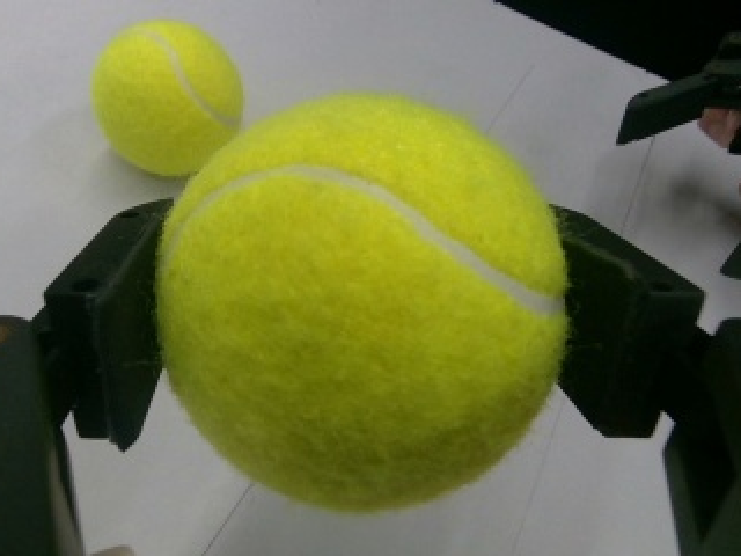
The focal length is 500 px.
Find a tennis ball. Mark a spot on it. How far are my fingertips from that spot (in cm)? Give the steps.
Where the fingertips would meet: pixel (334, 256), depth ≈ 10.8 cm
Tennis ball: pixel (167, 96), depth ≈ 19.9 cm
Forward = object depth - fingertip depth = 19.9 - 10.8 = 9.1 cm
Right of the fingertips ≈ -6.2 cm
Down from the fingertips ≈ -6.8 cm
Straight-line distance = sqrt(forward^2 + right^2 + down^2) = sqrt(9.1^2 + (-6.2)^2 + (-6.8)^2) = 12.9 cm
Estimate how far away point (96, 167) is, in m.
0.240
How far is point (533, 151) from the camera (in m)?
0.307
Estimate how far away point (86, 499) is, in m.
0.165
